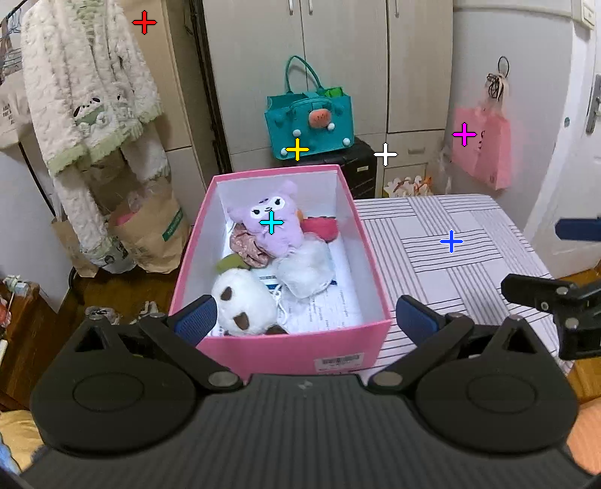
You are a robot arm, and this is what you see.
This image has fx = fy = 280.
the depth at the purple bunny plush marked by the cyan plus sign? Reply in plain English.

From where the picture was taken, the purple bunny plush marked by the cyan plus sign is about 36.1 centimeters away.

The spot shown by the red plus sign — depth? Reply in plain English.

Along the camera's viewing axis, the spot shown by the red plus sign is 73.4 centimeters out.

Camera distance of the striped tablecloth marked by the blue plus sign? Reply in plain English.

The range from the camera to the striped tablecloth marked by the blue plus sign is 43.9 centimeters.

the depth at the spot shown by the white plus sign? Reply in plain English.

By my estimate, the spot shown by the white plus sign is 124.9 centimeters from the camera.

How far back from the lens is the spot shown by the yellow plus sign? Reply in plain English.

The z-distance from the camera to the spot shown by the yellow plus sign is 95.5 centimeters.

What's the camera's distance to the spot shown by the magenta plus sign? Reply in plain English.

From the lens, the spot shown by the magenta plus sign is about 96.4 centimeters away.

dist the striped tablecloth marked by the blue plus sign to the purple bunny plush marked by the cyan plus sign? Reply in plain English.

The distance from the striped tablecloth marked by the blue plus sign to the purple bunny plush marked by the cyan plus sign is 31.0 centimeters.

